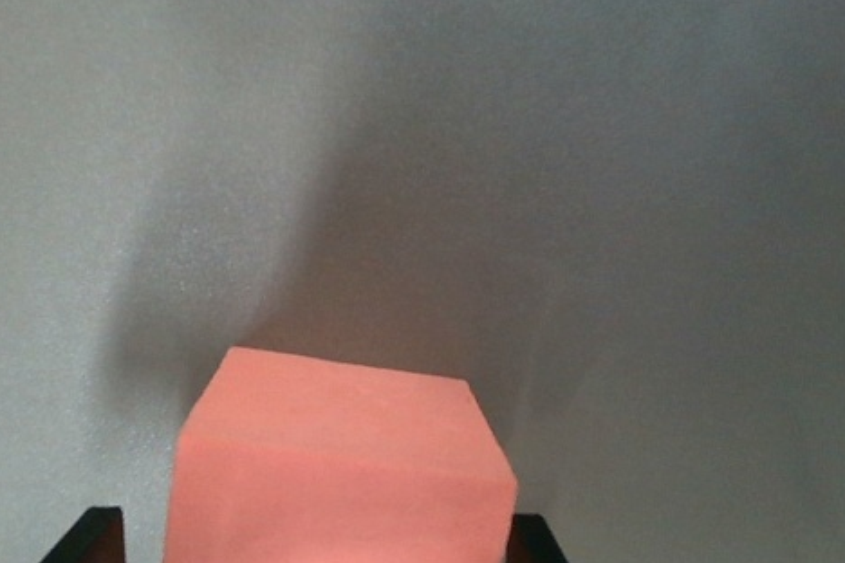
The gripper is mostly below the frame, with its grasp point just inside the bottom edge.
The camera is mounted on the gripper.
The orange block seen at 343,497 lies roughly 4.6 cm from the fingertips.
